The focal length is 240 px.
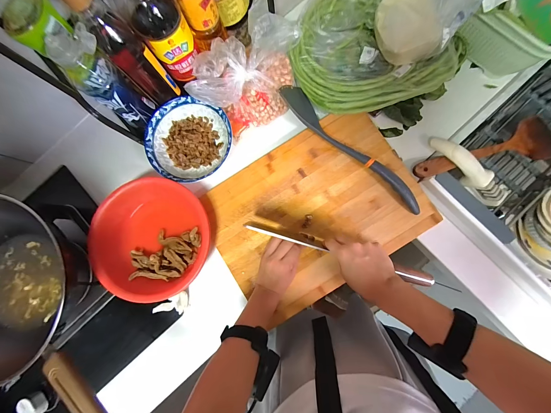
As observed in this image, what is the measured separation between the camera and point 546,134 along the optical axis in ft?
1.84

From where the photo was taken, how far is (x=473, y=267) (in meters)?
0.48

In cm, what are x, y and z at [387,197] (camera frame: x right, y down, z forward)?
(22.7, -1.9, 49.4)

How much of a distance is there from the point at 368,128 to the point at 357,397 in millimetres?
464

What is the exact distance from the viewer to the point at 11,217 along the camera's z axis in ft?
1.42

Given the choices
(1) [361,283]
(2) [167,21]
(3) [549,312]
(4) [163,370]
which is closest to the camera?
(1) [361,283]

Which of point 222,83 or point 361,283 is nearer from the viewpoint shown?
point 361,283

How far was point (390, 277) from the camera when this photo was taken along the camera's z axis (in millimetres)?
346

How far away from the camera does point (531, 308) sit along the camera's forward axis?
1.526 feet

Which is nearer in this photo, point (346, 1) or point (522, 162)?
point (346, 1)

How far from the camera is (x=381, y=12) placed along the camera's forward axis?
1.416 ft

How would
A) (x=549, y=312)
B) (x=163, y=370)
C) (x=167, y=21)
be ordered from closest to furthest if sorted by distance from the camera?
(x=167, y=21), (x=549, y=312), (x=163, y=370)

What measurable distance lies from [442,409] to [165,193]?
1.867 ft

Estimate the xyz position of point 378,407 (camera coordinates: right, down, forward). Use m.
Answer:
(0.130, 0.255, 0.309)

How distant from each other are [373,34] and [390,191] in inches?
12.47

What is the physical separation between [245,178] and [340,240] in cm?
23.7

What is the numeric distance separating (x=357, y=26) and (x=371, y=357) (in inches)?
23.75

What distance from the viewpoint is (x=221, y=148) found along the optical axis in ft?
1.75

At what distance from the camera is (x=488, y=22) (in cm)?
42.8

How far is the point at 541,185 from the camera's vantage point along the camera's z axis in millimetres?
539

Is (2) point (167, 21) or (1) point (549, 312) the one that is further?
(1) point (549, 312)

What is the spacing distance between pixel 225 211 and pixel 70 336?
428 mm

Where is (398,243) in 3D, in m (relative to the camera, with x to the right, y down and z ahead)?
(0.245, 0.075, 0.488)
